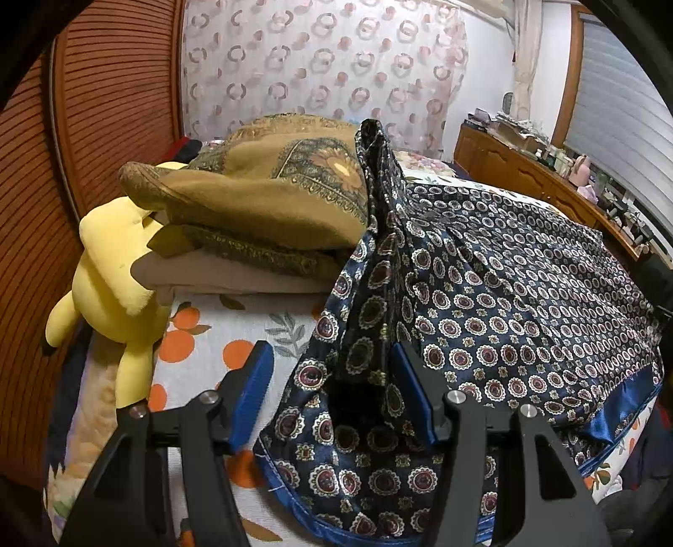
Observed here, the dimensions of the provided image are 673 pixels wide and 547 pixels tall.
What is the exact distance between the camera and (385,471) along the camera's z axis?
0.095m

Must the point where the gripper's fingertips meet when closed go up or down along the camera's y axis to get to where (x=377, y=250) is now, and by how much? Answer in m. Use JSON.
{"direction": "up", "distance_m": 0.050}

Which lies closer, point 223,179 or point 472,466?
point 472,466

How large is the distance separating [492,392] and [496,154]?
6.679 feet

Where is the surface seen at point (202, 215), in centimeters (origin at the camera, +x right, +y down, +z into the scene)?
(-7.5, -3.7, 13.2)

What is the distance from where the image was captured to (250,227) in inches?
5.35

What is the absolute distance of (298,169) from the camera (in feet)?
0.489

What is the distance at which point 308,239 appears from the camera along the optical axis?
139 millimetres

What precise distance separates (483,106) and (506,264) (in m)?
2.439

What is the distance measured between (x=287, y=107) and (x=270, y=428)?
2.092 m

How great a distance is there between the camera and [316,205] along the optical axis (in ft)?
0.449

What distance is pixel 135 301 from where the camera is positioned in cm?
27.0

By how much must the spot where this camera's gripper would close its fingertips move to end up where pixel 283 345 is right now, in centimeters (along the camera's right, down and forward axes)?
(-2.9, 0.3, 1.3)

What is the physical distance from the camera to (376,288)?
0.118 metres

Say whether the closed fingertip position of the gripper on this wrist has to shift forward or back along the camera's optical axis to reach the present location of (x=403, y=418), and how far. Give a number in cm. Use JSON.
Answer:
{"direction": "back", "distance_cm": 3.4}

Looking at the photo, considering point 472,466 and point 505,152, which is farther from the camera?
point 505,152

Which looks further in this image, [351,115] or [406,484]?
[351,115]

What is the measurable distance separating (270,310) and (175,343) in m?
0.065

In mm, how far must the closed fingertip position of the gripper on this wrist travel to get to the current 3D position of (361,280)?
38

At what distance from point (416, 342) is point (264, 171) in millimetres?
145

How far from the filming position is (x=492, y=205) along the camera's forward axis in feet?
0.982

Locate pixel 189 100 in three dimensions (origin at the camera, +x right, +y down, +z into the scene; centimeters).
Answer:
(-111.8, -139.3, 141.8)

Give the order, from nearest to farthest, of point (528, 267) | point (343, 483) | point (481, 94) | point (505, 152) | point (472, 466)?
point (472, 466) < point (343, 483) < point (528, 267) < point (505, 152) < point (481, 94)

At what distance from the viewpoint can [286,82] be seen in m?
1.487

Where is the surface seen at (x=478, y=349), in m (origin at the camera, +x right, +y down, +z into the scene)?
(0.093, 0.045, 0.143)

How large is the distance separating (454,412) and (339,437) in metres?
0.062

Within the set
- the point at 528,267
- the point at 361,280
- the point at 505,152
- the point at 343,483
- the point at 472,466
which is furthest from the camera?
the point at 505,152
